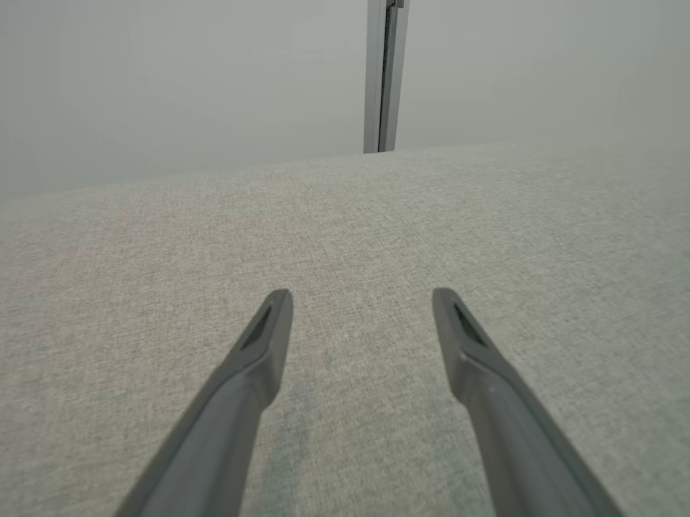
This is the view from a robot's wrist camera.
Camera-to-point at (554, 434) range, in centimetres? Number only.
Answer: 5.7
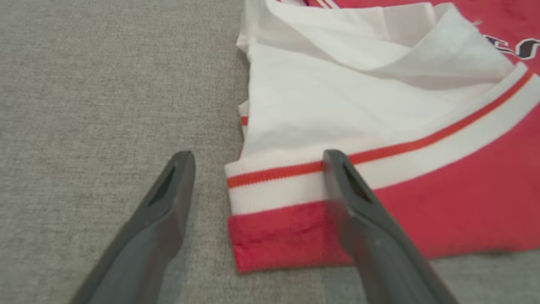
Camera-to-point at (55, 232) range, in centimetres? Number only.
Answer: 10.2
